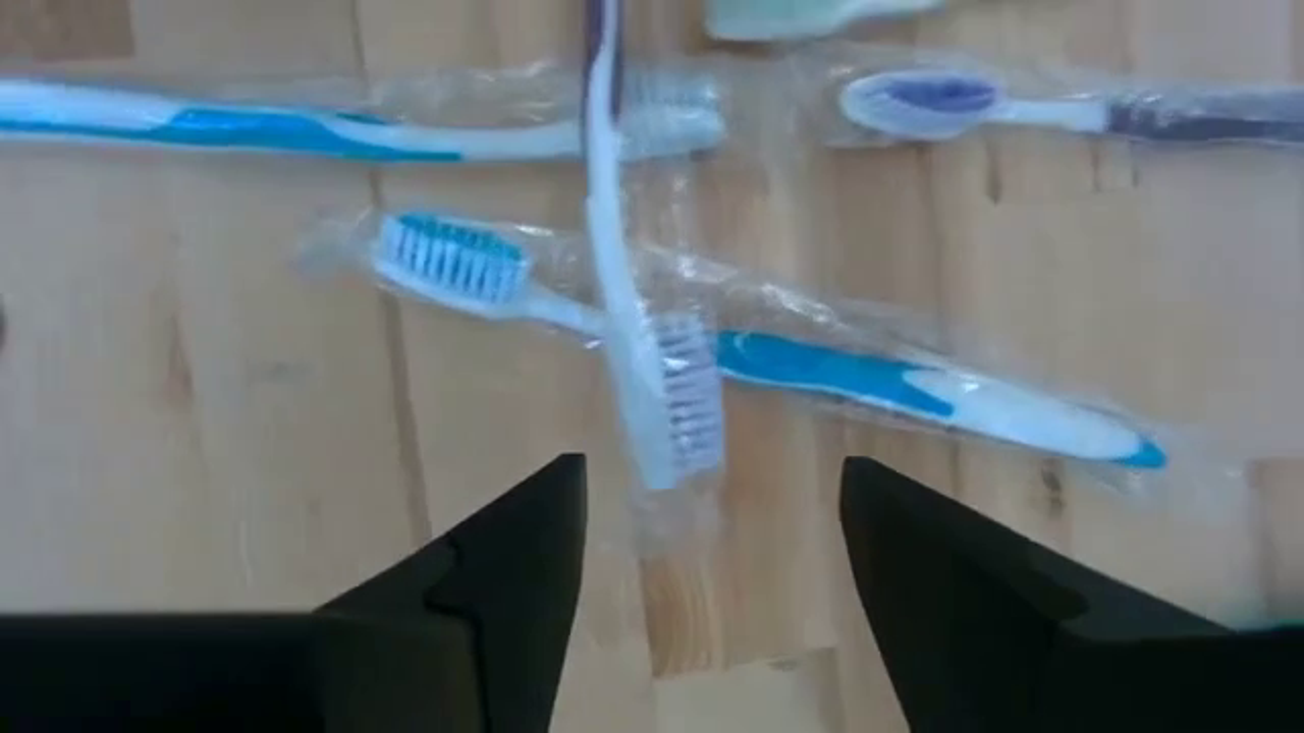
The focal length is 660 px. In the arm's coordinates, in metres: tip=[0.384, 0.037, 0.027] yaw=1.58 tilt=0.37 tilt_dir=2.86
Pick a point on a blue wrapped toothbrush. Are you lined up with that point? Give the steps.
Blue wrapped toothbrush: at (818, 367)
Going straight down, the gripper lands at: (682, 453)
Error right in the picture ~ 0.029 m
Error up in the picture ~ 0.019 m
Picture right, in the arm's axes = (cos(yaw), sin(yaw)) = (cos(1.58), sin(1.58)) = (-0.009, 1.000)
Picture up, in the arm's axes = (-sin(yaw), cos(yaw)) = (-1.000, -0.009)
Move = error right * picture right + error up * picture up = 0.029 * (-0.009, 1.000) + 0.019 * (-1.000, -0.009) = (-0.019, 0.029) m
Goal = tip + move = (0.384, 0.037) + (-0.019, 0.029) = (0.365, 0.066) m
Length of the move = sqrt((-0.019)**2 + 0.029**2) = 0.035 m
Lined up (within 0.02 m)? 0.035 >= 0.02, so no
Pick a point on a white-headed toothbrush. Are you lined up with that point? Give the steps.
White-headed toothbrush: at (650, 387)
Going straight down, the gripper lands at: (682, 453)
Error right in the picture ~ -0.008 m
Error up in the picture ~ 0.014 m
Picture right, in the arm's axes = (cos(yaw), sin(yaw)) = (cos(1.58), sin(1.58)) = (-0.009, 1.000)
Picture up, in the arm's axes = (-sin(yaw), cos(yaw)) = (-1.000, -0.009)
Move = error right * picture right + error up * picture up = -0.008 * (-0.009, 1.000) + 0.014 * (-1.000, -0.009) = (-0.014, -0.008) m
Goal = tip + move = (0.384, 0.037) + (-0.014, -0.008) = (0.370, 0.029) m
Length of the move = sqrt((-0.014)**2 + (-0.008)**2) = 0.016 m
Lined up (within 0.02 m)? 0.016 < 0.02, so yes
